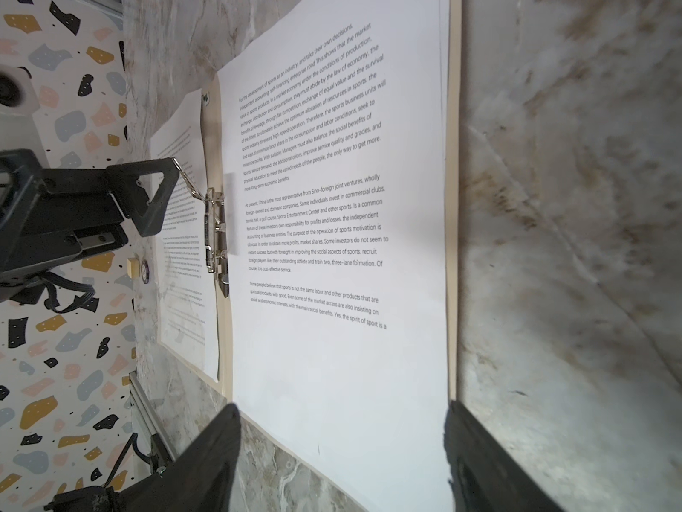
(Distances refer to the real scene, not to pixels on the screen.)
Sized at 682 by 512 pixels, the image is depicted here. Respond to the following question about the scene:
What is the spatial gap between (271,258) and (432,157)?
14.7cm

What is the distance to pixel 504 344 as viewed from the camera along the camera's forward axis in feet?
0.39

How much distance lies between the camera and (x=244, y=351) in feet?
0.89

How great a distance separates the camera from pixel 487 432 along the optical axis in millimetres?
78

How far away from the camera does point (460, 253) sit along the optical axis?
0.13m

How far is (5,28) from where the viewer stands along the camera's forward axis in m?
0.48

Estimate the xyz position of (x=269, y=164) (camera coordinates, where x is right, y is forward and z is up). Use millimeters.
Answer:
(-57, 229, 68)

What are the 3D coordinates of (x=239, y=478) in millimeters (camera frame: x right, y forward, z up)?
(-107, 305, -220)

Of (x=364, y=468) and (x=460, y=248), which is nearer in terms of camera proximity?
(x=460, y=248)

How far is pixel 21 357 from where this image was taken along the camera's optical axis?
1.813ft

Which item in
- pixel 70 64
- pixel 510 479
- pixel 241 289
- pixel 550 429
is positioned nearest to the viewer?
pixel 510 479

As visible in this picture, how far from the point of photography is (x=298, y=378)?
218mm

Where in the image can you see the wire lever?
(190, 179)

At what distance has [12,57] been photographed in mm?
488

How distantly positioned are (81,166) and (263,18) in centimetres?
56.9

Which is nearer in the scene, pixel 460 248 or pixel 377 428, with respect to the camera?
pixel 460 248

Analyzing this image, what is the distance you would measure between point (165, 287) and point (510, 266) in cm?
46.8

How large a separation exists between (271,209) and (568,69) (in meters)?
0.19
